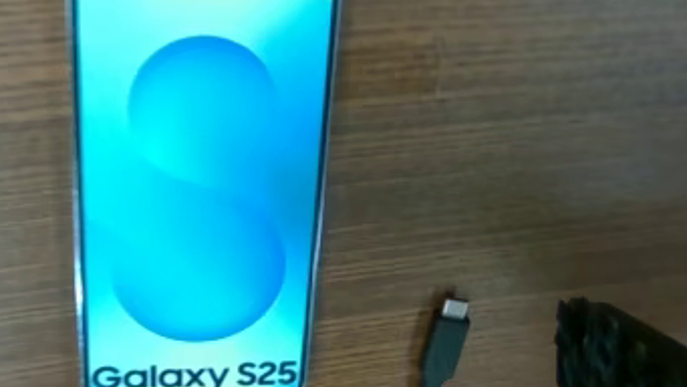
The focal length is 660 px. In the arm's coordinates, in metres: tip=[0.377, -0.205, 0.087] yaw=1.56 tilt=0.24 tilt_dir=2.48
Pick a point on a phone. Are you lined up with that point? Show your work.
Phone: at (200, 11)
Where the gripper would land: (216, 135)
Error right in the picture: about -0.004 m
Error up in the picture: about 0.034 m
Picture right, in the arm's axes = (cos(yaw), sin(yaw)) = (cos(1.56), sin(1.56)) = (0.011, 1.000)
Picture up, in the arm's axes = (-sin(yaw), cos(yaw)) = (-1.000, 0.011)
Move = error right * picture right + error up * picture up = -0.004 * (0.011, 1.000) + 0.034 * (-1.000, 0.011) = (-0.034, -0.004) m
Goal = tip + move = (0.377, -0.205) + (-0.034, -0.004) = (0.343, -0.209) m
Distance to move = sqrt((-0.034)^2 + (-0.004)^2) = 0.034 m
Lined up (within 0.02 m)? 0.034 >= 0.02, so no
